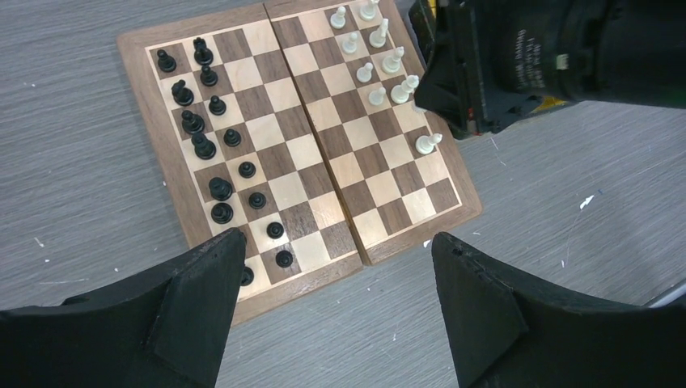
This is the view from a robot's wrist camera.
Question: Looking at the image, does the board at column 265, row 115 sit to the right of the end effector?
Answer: No.

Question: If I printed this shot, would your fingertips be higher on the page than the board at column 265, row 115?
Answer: No.

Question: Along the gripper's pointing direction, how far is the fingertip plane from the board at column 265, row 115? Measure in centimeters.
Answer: 19.6 cm in the pointing direction.

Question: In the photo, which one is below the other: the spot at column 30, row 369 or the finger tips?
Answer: In the photo, the spot at column 30, row 369 is below the finger tips.

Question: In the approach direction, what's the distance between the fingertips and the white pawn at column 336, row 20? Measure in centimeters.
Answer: 29.5 cm along the approach axis.

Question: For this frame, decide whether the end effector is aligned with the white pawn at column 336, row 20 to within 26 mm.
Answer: No.

